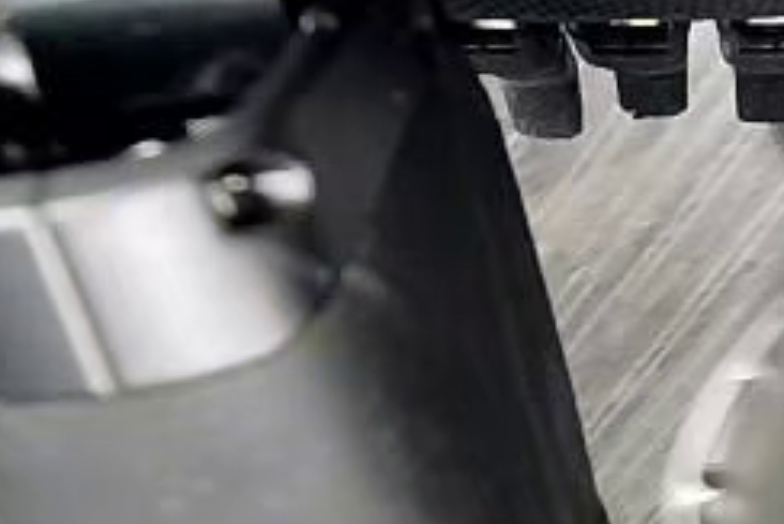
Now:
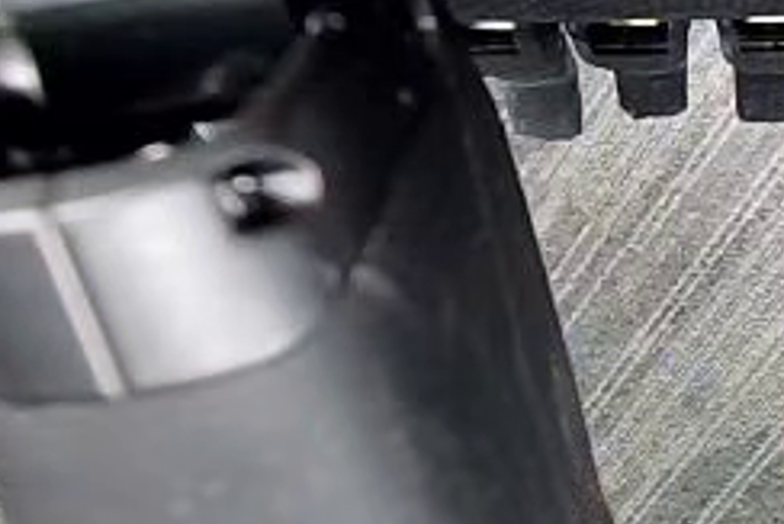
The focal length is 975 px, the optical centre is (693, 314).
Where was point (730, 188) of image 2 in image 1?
[706, 236]
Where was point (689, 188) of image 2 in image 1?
[666, 235]
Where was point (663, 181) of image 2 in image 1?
[641, 228]
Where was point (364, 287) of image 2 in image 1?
on the gripper
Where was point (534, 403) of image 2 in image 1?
on the gripper
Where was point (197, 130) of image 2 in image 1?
on the gripper
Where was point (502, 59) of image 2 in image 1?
on the gripper
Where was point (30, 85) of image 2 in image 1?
on the gripper
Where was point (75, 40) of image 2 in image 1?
on the gripper
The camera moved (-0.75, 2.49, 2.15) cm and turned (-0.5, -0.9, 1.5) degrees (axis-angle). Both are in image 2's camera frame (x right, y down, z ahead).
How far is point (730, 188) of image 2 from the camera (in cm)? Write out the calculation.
In image 1: (706, 236)
Lens distortion: small
With the camera's turn undone = (706, 236) rotated by (0.5, 0.9, -1.5) degrees = (719, 227)
Parallax in y = 227 - 188 = 39 px
Pixels from centre = 227 - 314 = -87 px
Depth = (focal length * move down - pixels from centre * move ahead) / parallax = (975 * 2.49 - (-87) * 2.15) / 39 = (2427.75 - (-187.05)) / 39 = 2614.8 / 39 = 67.0 cm
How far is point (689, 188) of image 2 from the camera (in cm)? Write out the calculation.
In image 1: (666, 235)
Lens distortion: small
With the camera's turn undone = (666, 235) rotated by (0.5, 0.9, -1.5) degrees = (679, 227)
Parallax in y = 227 - 188 = 39 px
Pixels from centre = 227 - 314 = -87 px
Depth = (focal length * move down - pixels from centre * move ahead) / parallax = (975 * 2.49 - (-87) * 2.15) / 39 = (2427.75 - (-187.05)) / 39 = 2614.8 / 39 = 67.0 cm
